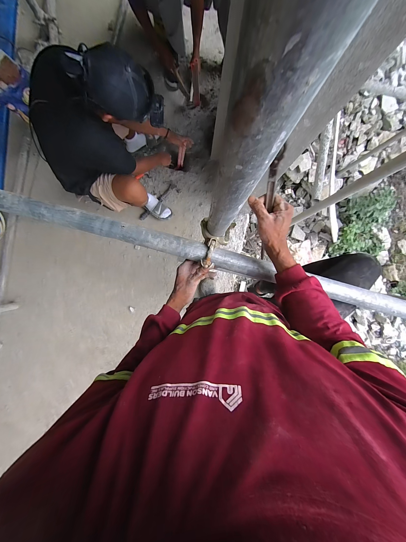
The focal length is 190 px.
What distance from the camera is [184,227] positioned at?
139.6 cm

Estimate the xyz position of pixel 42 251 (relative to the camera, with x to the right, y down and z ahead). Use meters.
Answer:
(-1.137, -0.135, 1.365)

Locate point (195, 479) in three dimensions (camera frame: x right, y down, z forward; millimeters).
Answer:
(-5, 141, 131)

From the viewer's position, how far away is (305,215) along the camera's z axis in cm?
126.5

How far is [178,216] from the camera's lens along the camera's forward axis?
1.385 m

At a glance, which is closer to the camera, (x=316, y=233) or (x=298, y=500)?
(x=298, y=500)

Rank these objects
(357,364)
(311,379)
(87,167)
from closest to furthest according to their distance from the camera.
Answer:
(311,379) → (357,364) → (87,167)

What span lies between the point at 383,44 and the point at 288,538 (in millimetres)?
667

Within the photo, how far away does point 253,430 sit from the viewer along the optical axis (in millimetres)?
154

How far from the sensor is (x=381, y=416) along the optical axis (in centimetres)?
17.5

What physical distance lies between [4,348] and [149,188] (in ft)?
5.026

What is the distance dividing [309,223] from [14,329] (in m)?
3.083

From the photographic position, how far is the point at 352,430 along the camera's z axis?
0.157m

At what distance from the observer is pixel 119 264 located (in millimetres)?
1365

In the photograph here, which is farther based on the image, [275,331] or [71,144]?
[71,144]

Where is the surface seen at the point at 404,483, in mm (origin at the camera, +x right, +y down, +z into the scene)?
(136, 143, 130)

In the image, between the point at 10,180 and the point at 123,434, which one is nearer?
the point at 123,434

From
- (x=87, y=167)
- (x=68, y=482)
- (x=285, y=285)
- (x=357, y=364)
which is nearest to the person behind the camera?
(x=68, y=482)

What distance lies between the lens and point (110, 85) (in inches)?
22.59

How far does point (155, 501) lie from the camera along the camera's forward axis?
123mm

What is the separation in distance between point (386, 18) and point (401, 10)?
0.018m

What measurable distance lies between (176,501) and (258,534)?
5.0cm

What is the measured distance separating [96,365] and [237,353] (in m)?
1.469
